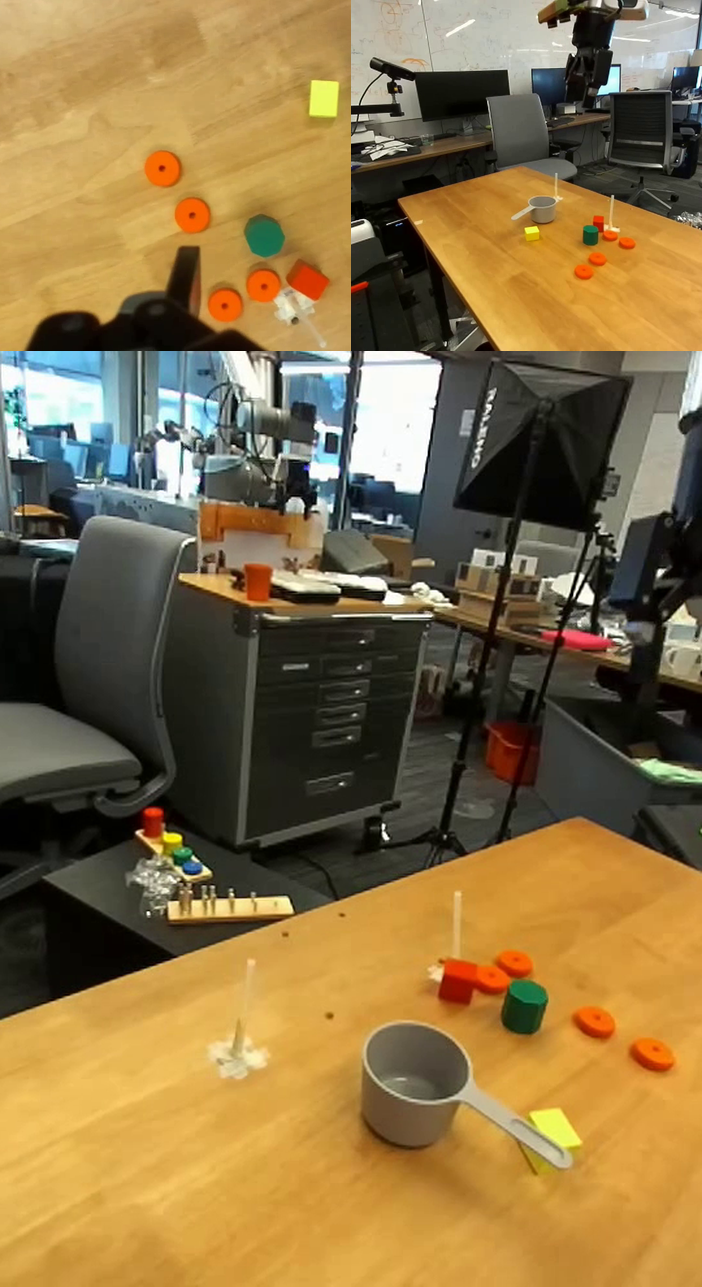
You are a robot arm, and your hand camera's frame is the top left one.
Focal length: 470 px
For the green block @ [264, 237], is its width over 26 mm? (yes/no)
yes

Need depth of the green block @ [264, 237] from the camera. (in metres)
approx. 0.471 m

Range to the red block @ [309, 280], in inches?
approx. 19.1 in

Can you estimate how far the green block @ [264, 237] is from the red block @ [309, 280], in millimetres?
approx. 68 mm

